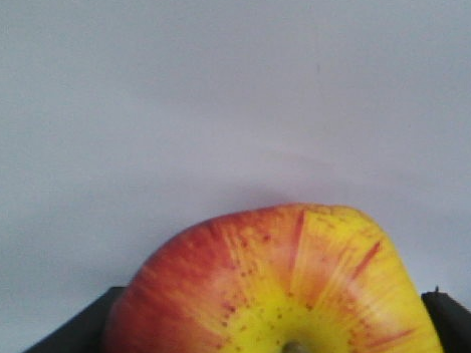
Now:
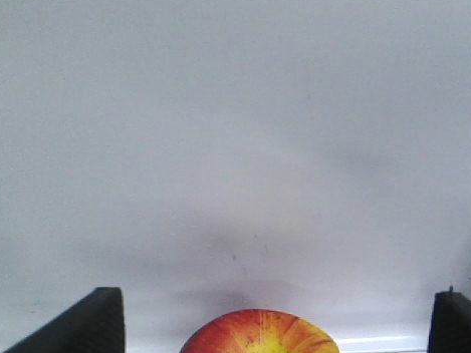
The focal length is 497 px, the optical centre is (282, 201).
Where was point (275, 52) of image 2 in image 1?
[286, 18]
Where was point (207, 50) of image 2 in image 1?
[201, 15]
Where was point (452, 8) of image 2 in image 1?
out of view
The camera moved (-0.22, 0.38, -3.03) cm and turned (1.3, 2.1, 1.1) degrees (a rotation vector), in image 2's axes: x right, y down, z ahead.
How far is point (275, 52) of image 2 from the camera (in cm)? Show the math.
In image 1: (286, 18)
Lens distortion: small
With the camera's turn undone = (286, 18) rotated by (-1.3, -2.1, -1.1) degrees = (264, 31)
Parallax in y = 31 - 52 = -21 px
Pixels from centre = 31 - 201 = -170 px
Depth = (focal length * move down - pixels from centre * move ahead) / parallax = (497 * 0.38 - (-170) * (-3.03)) / (-21) = (188.86 - 515.1) / (-21) = -326.24 / (-21) = 15.5 cm
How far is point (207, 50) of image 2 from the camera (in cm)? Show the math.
In image 1: (201, 15)
Lens distortion: small
With the camera's turn undone = (201, 15) rotated by (-1.3, -2.1, -1.1) degrees = (179, 28)
Parallax in x = 179 - 207 = -28 px
Pixels from centre = 179 - 282 = -103 px
Depth = (focal length * move right - pixels from centre * move ahead) / parallax = (497 * (-0.22) - (-103) * (-3.03)) / (-28) = (-109.34 - 312.09) / (-28) = -421.43 / (-28) = 15.1 cm
